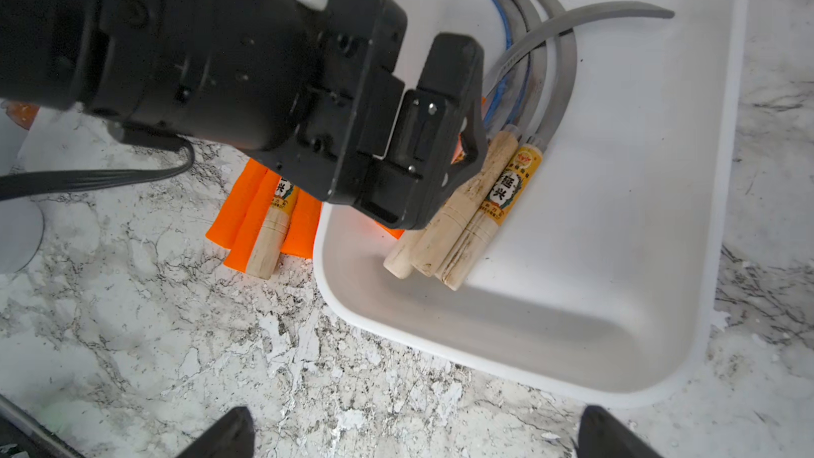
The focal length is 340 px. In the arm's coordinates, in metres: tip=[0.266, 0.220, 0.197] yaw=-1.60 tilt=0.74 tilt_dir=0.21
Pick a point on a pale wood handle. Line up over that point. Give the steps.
Pale wood handle: at (442, 232)
Spot straight below the gripper: (457, 363)
Error right in the image ≈ -0.006 m
Error up in the image ≈ 0.094 m
Image right, in the arm's axes = (cos(yaw), sin(yaw)) = (cos(-1.60), sin(-1.60)) = (-0.029, -1.000)
Image up, in the arm's axes = (-sin(yaw), cos(yaw)) = (1.000, -0.029)
Move = error right · image right + error up · image up = -0.006 · (-0.029, -1.000) + 0.094 · (1.000, -0.029) = (0.094, 0.003) m
New position = tip + move = (0.266, 0.220) + (0.094, 0.003) = (0.360, 0.223) m
Length of the move = √(0.094² + 0.003²) = 0.094 m
Lined up to begin with (within 0.02 m)? 0.094 ≥ 0.02, so no
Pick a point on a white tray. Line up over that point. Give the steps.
White tray: at (580, 309)
Spot straight below the gripper: (457, 363)
Error right in the image ≈ 0.096 m
Error up in the image ≈ 0.040 m
Image right, in the arm's axes = (cos(yaw), sin(yaw)) = (cos(-1.60), sin(-1.60)) = (-0.029, -1.000)
Image up, in the arm's axes = (-sin(yaw), cos(yaw)) = (1.000, -0.029)
Move = error right · image right + error up · image up = 0.096 · (-0.029, -1.000) + 0.040 · (1.000, -0.029) = (0.037, -0.097) m
New position = tip + move = (0.266, 0.220) + (0.037, -0.097) = (0.303, 0.123) m
Length of the move = √(0.037² + (-0.097)²) = 0.104 m
Lined up to begin with (within 0.02 m)? 0.104 ≥ 0.02, so no
